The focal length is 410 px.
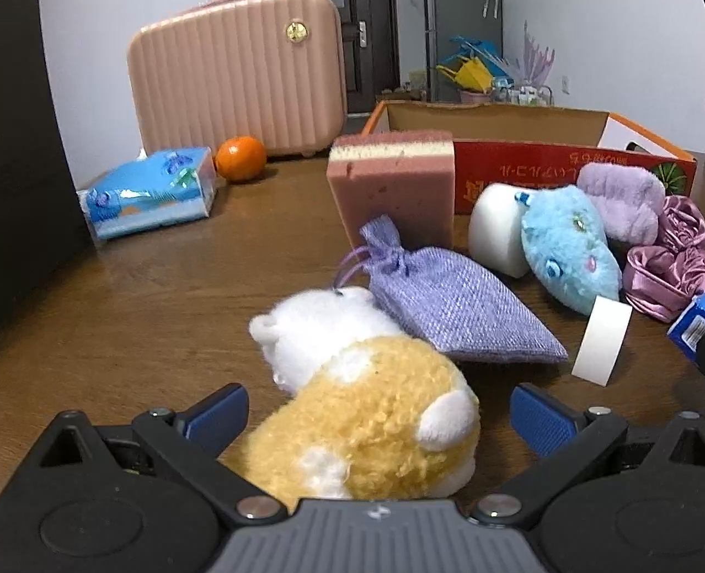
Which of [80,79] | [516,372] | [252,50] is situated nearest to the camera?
[516,372]

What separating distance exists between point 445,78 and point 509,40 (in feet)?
1.82

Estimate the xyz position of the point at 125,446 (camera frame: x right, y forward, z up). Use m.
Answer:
(-0.056, 0.084, -0.038)

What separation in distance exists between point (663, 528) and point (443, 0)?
10.297 feet

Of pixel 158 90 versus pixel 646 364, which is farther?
pixel 158 90

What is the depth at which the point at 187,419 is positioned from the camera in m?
0.10

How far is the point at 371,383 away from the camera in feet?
0.42

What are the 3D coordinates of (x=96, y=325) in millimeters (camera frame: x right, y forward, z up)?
(-195, 269, -30)

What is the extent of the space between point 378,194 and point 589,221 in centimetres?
13.0

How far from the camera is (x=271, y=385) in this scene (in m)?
0.21

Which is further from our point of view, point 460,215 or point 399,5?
point 399,5

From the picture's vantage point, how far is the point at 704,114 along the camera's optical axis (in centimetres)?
70.3

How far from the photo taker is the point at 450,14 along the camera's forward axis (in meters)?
2.40

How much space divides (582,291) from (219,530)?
0.21 m

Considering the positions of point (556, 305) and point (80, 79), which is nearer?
point (556, 305)

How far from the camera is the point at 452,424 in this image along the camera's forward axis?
119 mm

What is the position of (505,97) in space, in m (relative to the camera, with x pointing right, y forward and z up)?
(0.796, 1.922, 1.004)

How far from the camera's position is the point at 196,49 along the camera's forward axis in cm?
45.3

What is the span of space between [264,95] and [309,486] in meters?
0.50

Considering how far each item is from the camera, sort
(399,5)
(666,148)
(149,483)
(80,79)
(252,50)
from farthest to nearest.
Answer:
1. (399,5)
2. (80,79)
3. (252,50)
4. (666,148)
5. (149,483)

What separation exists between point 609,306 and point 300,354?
0.490ft

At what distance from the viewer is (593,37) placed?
121.4 centimetres

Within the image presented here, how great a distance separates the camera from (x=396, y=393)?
0.12 meters
